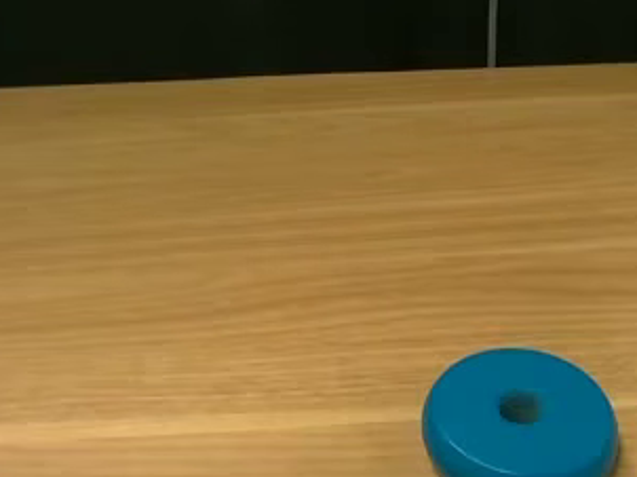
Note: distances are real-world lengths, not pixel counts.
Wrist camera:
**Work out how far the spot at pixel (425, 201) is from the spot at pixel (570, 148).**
109 millimeters.

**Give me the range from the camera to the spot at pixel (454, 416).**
282 millimeters.

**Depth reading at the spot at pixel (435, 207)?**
437 millimeters.

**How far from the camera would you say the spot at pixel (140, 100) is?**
583 millimeters.

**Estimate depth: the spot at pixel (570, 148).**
486 millimeters.

